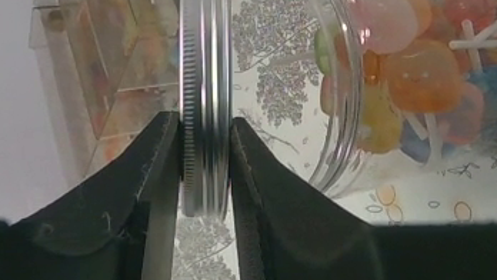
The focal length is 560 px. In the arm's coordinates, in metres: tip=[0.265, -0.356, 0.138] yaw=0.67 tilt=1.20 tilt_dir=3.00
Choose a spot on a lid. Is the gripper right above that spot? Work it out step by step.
Lid: at (206, 52)
Going straight down, the gripper lands at: (492, 87)
Gap right in the image: about 0.010 m, after correcting for the viewing angle (in raw pixels, the point is left of the landing spot)
Gap up in the image: about 0.022 m
Image right, in the arm's axes = (cos(yaw), sin(yaw)) = (cos(0.67), sin(0.67)) = (0.784, 0.621)
Image up, in the arm's axes = (-sin(yaw), cos(yaw)) = (-0.621, 0.784)
Move = gap right * image right + gap up * image up = 0.010 * (0.784, 0.621) + 0.022 * (-0.621, 0.784) = (-0.006, 0.023) m
New position = tip + move = (0.265, -0.356) + (-0.006, 0.023) = (0.259, -0.333) m
Length of the move = sqrt((-0.006)^2 + 0.023^2) = 0.024 m
Lined up (within 0.02 m)? 0.024 >= 0.02, so no
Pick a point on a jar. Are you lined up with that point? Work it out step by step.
Jar: at (380, 62)
Going straight down, the gripper lands at: (492, 87)
Gap right in the image: about 0.014 m, after correcting for the viewing angle (in raw pixels, the point is left of the landing spot)
Gap up in the image: about 0.017 m
Image right, in the arm's axes = (cos(yaw), sin(yaw)) = (cos(0.67), sin(0.67)) = (0.784, 0.621)
Image up, in the arm's axes = (-sin(yaw), cos(yaw)) = (-0.621, 0.784)
Move = gap right * image right + gap up * image up = 0.014 * (0.784, 0.621) + 0.017 * (-0.621, 0.784) = (0.000, 0.022) m
New position = tip + move = (0.265, -0.356) + (0.000, 0.022) = (0.265, -0.334) m
Length of the move = sqrt(0.000^2 + 0.022^2) = 0.022 m
Lined up (within 0.02 m)? 0.022 >= 0.02, so no
